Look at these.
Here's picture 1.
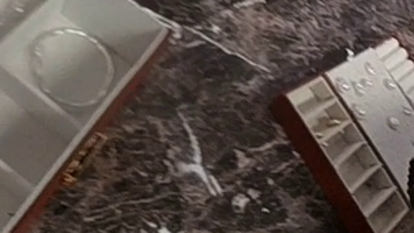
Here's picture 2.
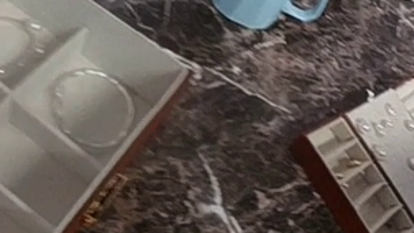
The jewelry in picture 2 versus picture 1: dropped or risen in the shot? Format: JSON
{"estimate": "dropped"}

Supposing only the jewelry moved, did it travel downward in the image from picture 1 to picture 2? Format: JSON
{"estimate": "yes"}

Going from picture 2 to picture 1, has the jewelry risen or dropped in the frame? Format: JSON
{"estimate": "risen"}

